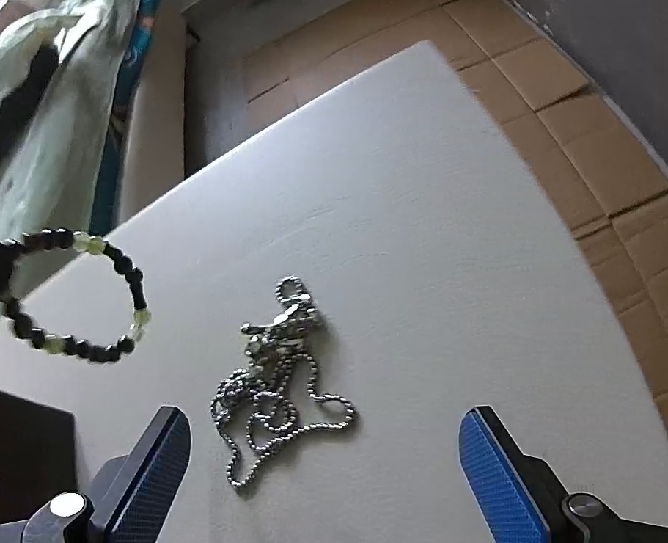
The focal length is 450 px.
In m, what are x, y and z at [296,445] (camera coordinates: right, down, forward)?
(-0.015, 0.069, 0.170)

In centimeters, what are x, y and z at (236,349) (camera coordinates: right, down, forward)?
(-4.5, 3.6, 20.3)

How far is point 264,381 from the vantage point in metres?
0.186

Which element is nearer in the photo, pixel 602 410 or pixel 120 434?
pixel 602 410

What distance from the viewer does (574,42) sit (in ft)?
2.203

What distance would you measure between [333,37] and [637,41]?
78.7 centimetres

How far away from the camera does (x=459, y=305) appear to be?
0.163 m

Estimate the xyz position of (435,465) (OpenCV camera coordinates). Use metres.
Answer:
(0.035, 0.066, 0.142)

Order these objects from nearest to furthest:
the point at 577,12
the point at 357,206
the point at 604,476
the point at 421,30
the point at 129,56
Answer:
the point at 604,476 → the point at 357,206 → the point at 577,12 → the point at 129,56 → the point at 421,30

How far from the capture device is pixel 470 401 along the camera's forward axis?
14.6 cm

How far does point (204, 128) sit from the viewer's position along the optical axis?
114.0 centimetres

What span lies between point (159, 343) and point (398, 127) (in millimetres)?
167

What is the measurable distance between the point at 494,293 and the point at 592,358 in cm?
4.4

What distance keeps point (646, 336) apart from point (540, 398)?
1.600 feet

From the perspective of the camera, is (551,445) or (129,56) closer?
(551,445)

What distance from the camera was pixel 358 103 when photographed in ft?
0.769

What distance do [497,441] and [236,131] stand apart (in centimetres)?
107.8

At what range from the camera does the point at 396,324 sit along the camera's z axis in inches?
6.77

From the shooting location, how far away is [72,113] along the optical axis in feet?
1.975

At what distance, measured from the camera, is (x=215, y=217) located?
25.0cm

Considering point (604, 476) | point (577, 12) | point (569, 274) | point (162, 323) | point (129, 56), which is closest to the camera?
point (604, 476)

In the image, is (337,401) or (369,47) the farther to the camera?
(369,47)

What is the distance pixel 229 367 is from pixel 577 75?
0.813 meters
